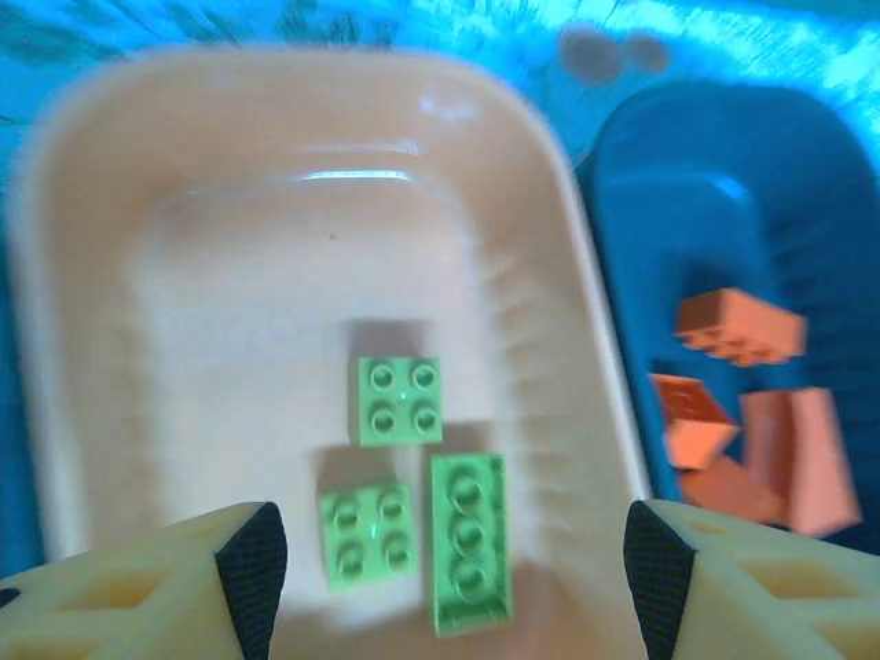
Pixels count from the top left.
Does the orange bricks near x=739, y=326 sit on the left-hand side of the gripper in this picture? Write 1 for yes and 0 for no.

0

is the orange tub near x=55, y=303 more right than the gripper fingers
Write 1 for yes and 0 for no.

0

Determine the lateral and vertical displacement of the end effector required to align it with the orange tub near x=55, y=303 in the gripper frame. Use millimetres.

100 mm to the left / 20 mm up

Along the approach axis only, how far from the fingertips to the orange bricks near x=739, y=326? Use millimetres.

around 153 mm

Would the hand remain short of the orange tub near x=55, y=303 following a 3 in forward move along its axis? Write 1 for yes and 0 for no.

0

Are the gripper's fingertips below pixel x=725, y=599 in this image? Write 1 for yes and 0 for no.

0

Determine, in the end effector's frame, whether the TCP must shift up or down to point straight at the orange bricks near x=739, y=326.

down

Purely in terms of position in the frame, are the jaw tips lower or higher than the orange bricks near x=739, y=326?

lower

